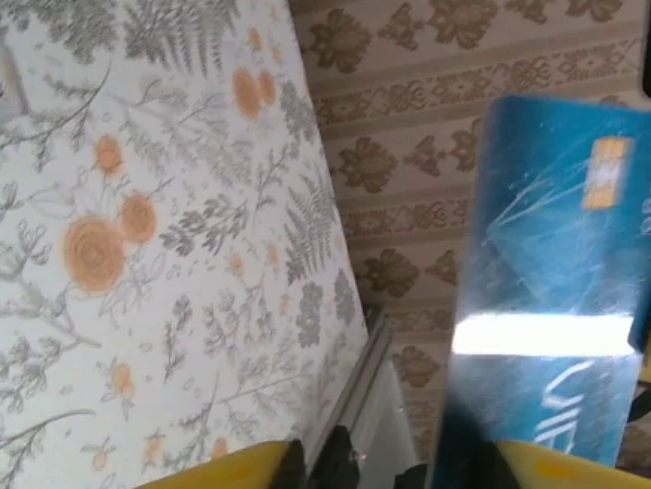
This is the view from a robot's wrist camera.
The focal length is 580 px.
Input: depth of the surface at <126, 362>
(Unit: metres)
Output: 0.323 m.
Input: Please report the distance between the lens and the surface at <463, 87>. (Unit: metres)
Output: 0.618 m.
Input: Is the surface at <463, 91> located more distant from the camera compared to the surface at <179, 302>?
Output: Yes.
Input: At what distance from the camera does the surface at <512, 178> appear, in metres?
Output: 0.083 m.
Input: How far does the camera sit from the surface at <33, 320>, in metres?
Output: 0.272 m.
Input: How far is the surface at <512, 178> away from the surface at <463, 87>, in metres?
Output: 0.572 m.
